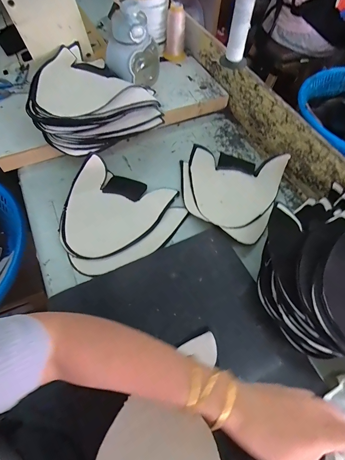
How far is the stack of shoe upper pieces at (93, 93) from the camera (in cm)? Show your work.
Endpoints: (48, 60), (154, 128)
Physical size: about 26.7 cm
Apparent size = sqrt((154 - 48)^2 + (128 - 60)^2) = 126 px
Focal length: about 270 px
Depth = focal length * physical size / apparent size = 270 * 26.7 / 126 = 57.2 cm
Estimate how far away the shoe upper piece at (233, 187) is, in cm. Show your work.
Endpoints: (189, 161), (288, 160)
Physical size: about 20.3 cm
Apparent size = sqrt((288 - 189)^2 + (161 - 160)^2) = 99 px
Depth = focal length * physical size / apparent size = 270 * 20.3 / 99 = 55.4 cm
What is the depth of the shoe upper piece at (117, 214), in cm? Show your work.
Endpoints: (127, 178), (91, 259)
Physical size: about 16.4 cm
Apparent size = sqrt((127 - 91)^2 + (259 - 178)^2) = 89 px
Depth = focal length * physical size / apparent size = 270 * 16.4 / 89 = 49.8 cm
